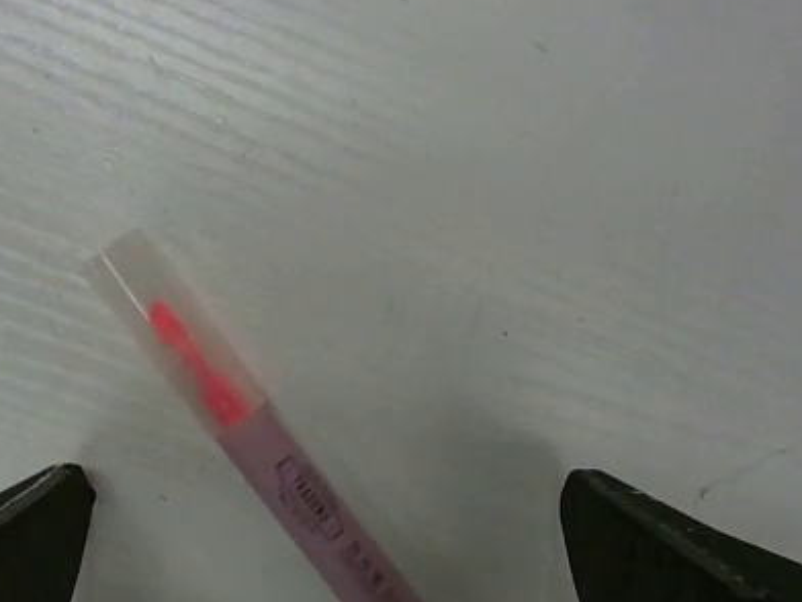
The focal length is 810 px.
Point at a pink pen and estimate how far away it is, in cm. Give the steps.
Location: (170, 324)
Endpoints: (279, 520), (327, 483)
Apparent size = sqrt((327 - 279)^2 + (520 - 483)^2) = 61 px
Actual size: about 1.2 cm
Depth = focal length * actual size / apparent size = 810 * 1.2 / 61 = 15.9 cm
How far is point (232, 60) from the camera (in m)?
0.144
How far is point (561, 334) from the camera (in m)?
0.152
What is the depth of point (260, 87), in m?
0.145
